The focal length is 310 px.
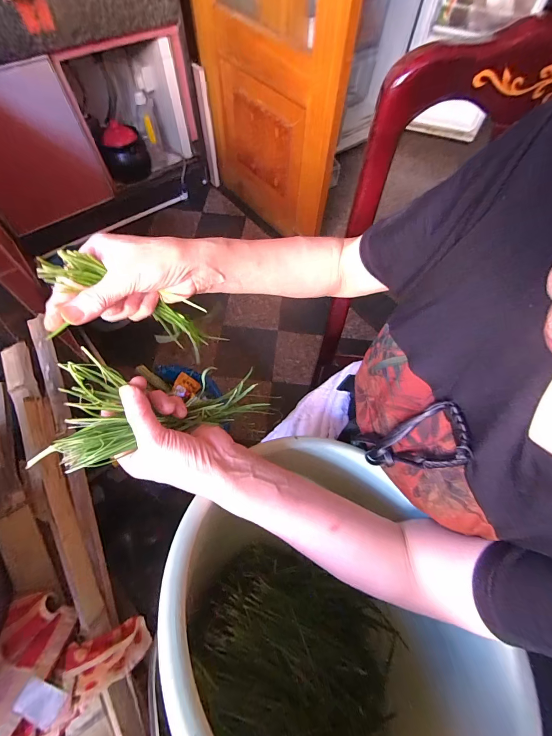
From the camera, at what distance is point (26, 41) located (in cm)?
98.0

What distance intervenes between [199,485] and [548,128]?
0.355m

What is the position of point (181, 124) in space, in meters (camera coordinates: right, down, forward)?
(-0.451, -1.163, 1.473)

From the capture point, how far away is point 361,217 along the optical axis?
1.374 ft

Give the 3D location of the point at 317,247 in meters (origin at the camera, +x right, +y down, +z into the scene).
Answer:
(0.053, -0.154, 0.394)

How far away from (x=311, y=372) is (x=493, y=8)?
5.780 feet

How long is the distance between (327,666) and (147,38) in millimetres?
1872

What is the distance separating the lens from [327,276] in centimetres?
40.7

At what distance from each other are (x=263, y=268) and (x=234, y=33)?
4.220 feet

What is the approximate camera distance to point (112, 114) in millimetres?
1400

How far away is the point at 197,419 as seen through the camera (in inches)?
12.42

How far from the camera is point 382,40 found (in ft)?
5.499

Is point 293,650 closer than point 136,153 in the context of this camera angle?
Yes

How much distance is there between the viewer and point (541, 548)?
0.227 meters

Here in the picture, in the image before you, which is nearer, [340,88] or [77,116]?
[340,88]

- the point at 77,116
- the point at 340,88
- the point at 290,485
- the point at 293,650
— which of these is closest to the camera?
the point at 290,485

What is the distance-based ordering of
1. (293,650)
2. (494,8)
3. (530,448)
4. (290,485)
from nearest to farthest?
1. (530,448)
2. (290,485)
3. (293,650)
4. (494,8)

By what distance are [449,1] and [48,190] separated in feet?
6.500

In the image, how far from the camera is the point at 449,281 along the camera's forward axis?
0.265m

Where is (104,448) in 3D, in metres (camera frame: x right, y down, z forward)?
(-0.150, 0.070, 0.271)

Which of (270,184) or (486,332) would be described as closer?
(486,332)

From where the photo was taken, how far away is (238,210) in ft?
5.542

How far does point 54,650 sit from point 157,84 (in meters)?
1.956
